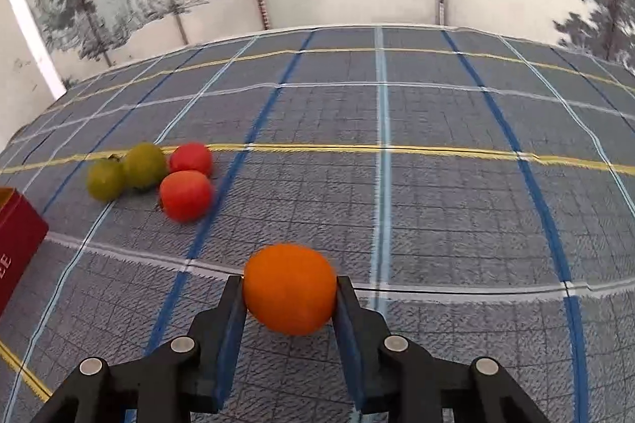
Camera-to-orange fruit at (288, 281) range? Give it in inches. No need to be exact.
4in
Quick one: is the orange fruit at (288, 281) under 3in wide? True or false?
True
